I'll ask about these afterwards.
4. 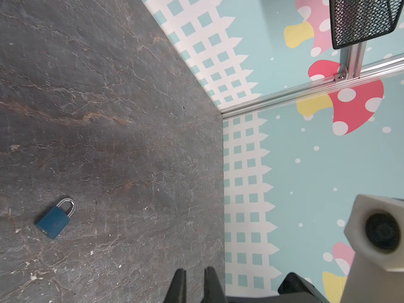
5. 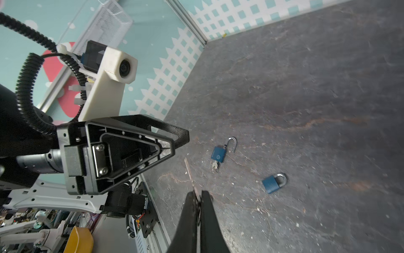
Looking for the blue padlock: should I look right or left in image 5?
right
